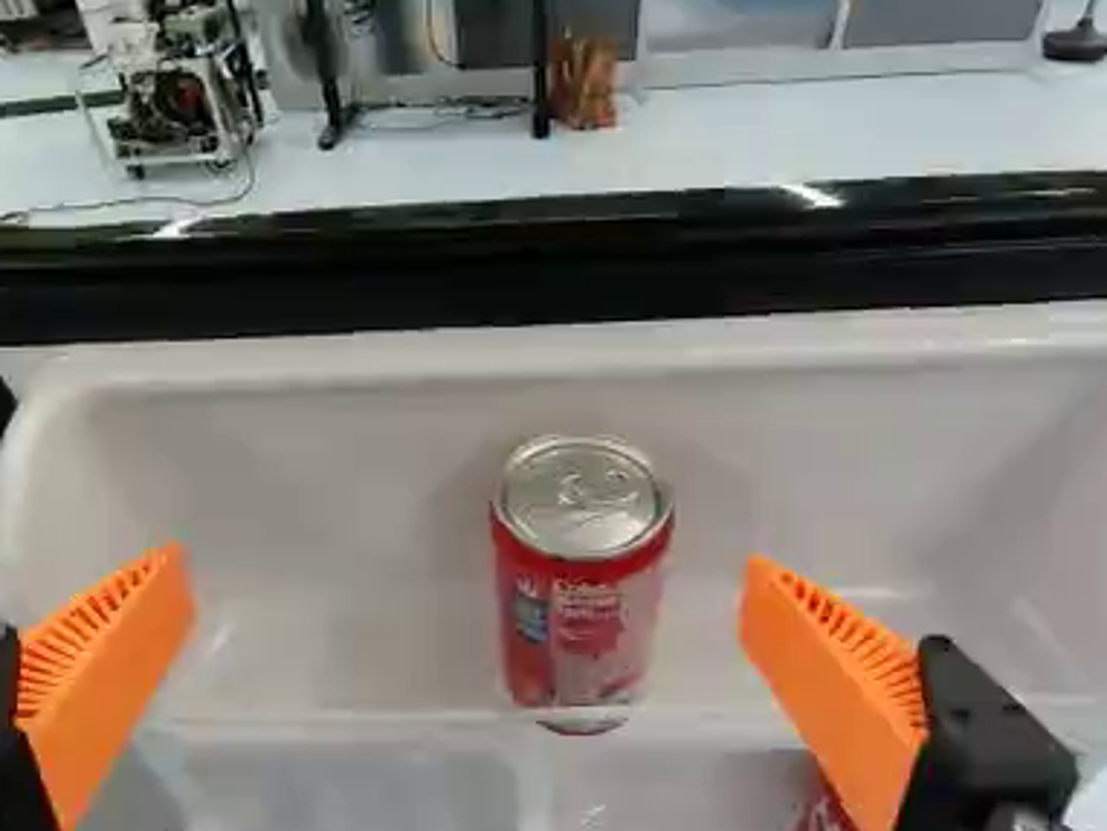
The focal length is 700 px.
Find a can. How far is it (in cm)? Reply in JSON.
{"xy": [578, 508], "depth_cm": 20.3}
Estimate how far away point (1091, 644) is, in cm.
23.8
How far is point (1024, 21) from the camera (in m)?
2.83
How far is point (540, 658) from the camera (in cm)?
22.5
